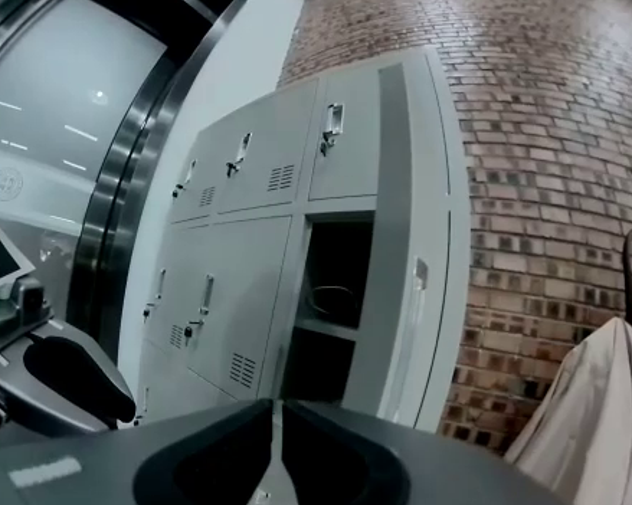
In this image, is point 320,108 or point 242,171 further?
point 242,171

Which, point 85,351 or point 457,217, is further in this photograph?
point 457,217

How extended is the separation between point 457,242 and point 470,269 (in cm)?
43.8

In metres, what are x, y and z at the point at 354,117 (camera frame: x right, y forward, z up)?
(0.093, 0.466, 0.303)

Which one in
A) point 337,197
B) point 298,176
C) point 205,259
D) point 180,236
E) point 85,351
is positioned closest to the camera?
point 85,351

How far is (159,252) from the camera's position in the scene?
72.0 centimetres

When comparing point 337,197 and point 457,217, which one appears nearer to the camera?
point 457,217

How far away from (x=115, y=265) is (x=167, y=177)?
1.348 ft

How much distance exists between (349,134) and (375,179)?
13.6cm

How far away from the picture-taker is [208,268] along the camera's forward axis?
54.3cm

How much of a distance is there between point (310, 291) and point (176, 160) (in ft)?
2.690

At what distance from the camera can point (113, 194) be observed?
709 millimetres

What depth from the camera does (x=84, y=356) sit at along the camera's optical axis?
0.101m

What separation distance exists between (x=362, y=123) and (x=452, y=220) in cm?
28.3

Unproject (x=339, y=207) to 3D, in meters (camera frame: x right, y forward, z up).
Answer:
(0.044, 0.413, 0.083)

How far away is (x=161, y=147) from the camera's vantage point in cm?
72.3

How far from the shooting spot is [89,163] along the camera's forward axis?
2.062 feet

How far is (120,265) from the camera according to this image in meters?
0.586

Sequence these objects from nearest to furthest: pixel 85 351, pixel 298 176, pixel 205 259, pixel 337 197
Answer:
pixel 85 351 < pixel 337 197 < pixel 298 176 < pixel 205 259

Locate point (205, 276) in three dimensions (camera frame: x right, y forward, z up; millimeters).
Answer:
(-300, 539, -61)

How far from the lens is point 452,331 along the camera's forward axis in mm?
273

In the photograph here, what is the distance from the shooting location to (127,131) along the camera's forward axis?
2.478 feet

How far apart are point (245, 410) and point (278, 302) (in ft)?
1.094
